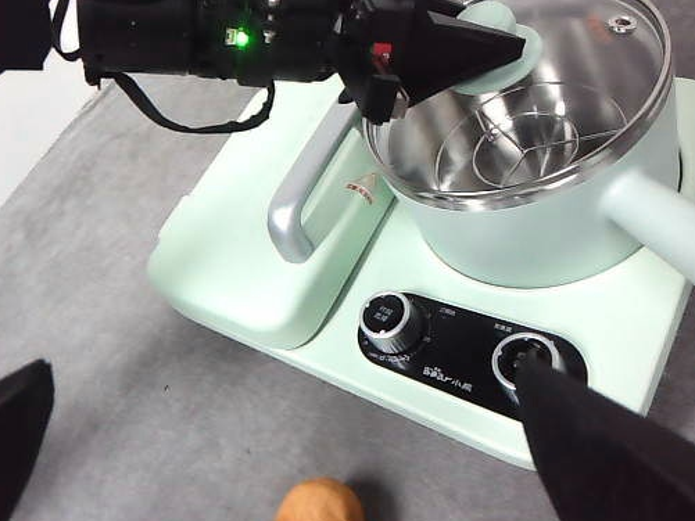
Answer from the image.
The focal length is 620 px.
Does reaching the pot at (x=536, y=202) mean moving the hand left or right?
right
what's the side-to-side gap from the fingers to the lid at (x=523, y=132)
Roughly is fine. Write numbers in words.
one hundred thirty-six millimetres right
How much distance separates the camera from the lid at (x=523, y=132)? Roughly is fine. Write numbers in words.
three hundred fifty-five millimetres
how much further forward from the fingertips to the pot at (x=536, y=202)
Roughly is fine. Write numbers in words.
one hundred seventy-seven millimetres
